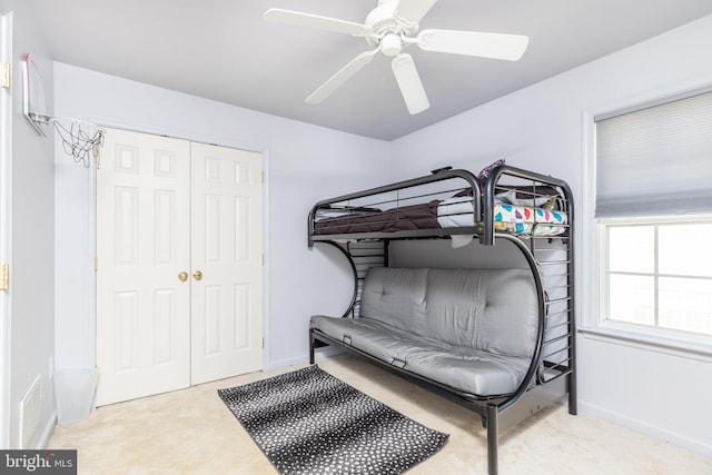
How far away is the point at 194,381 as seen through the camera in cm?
278

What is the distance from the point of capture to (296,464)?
1745 mm

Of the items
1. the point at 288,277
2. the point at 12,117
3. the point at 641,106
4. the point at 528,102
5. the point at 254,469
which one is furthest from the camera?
the point at 288,277

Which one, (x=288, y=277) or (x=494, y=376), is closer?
(x=494, y=376)

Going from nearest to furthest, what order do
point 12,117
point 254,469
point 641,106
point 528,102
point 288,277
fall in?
point 12,117 < point 254,469 < point 641,106 < point 528,102 < point 288,277

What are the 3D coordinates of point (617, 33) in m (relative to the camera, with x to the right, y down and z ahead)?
(1.51, -1.17, 1.95)

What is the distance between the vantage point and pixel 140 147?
2566 mm

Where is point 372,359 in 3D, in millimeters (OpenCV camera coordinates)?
(118, 898, 2486)

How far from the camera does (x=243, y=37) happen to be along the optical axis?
6.48 feet

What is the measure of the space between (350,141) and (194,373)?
2.67m

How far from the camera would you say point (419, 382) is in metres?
2.07

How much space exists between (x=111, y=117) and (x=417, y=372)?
9.05 ft

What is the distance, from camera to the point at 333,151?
3576 millimetres

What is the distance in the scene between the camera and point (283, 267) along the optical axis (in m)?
3.23

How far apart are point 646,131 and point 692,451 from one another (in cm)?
182

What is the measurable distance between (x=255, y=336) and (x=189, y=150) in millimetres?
1692

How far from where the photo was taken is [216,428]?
212 cm

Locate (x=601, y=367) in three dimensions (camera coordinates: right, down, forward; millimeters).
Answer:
(1606, 852, 2217)

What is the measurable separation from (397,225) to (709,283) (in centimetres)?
177

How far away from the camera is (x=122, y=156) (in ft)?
8.21

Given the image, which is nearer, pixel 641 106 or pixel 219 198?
pixel 641 106

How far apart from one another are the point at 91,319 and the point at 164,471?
1248mm

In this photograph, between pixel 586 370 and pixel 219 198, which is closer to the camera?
pixel 586 370
